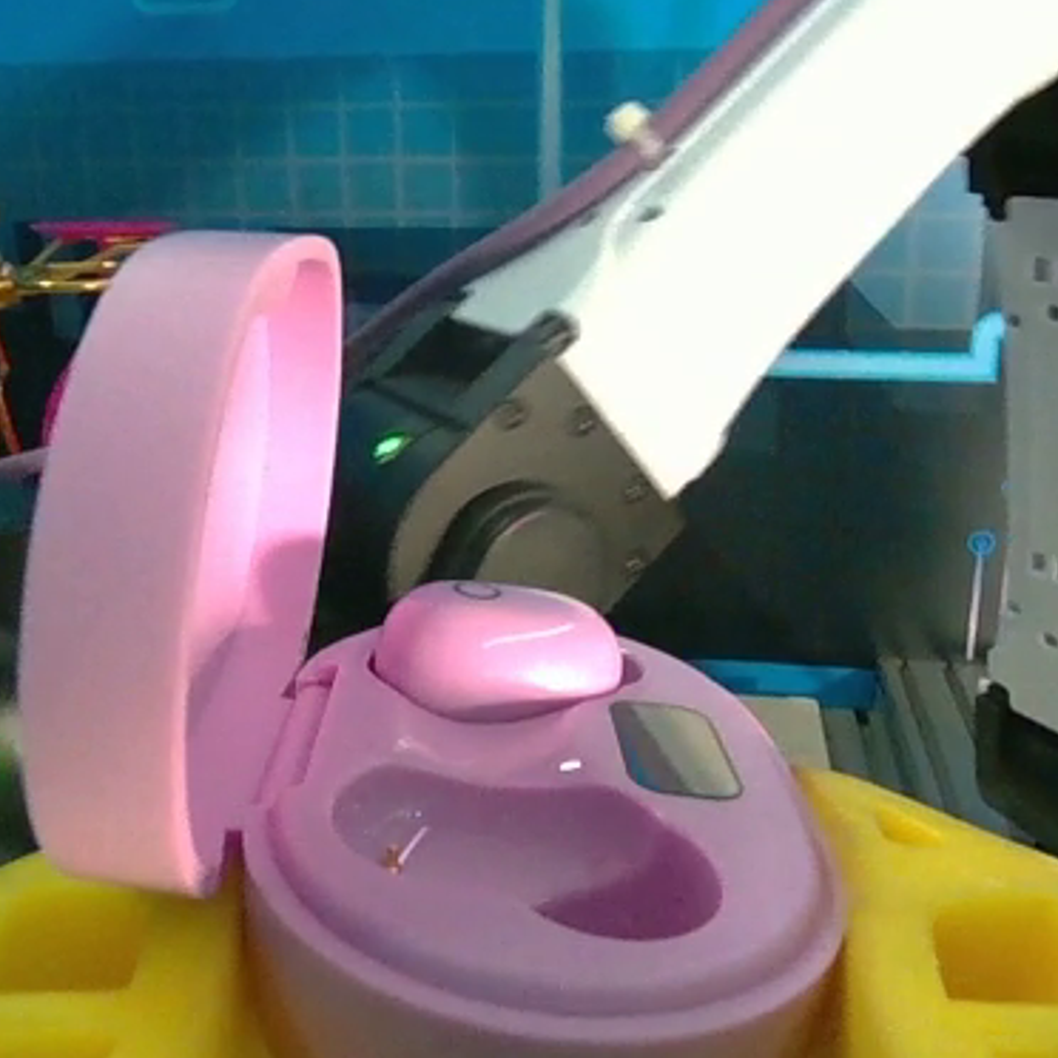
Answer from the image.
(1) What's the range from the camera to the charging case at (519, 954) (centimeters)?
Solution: around 5.8 cm
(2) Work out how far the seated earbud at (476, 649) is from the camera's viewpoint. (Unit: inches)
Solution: around 3.4 in
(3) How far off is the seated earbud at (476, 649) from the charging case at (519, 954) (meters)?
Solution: around 0.030 m
